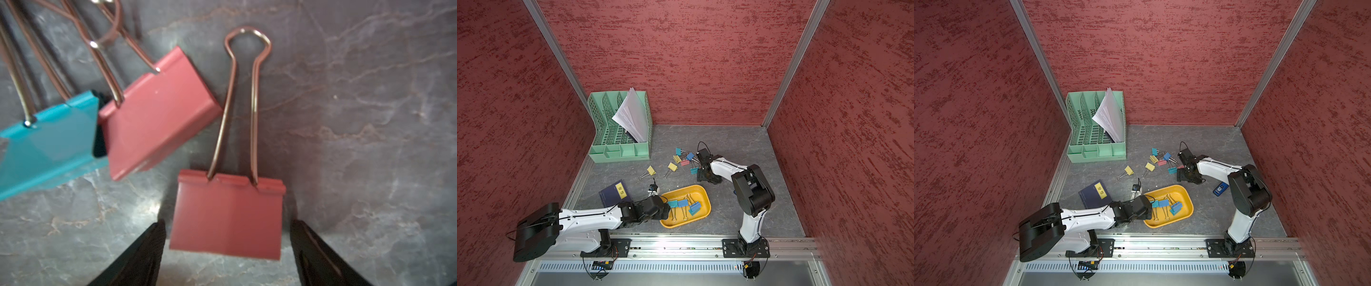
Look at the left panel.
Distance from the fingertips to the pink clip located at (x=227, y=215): 2.8 cm.
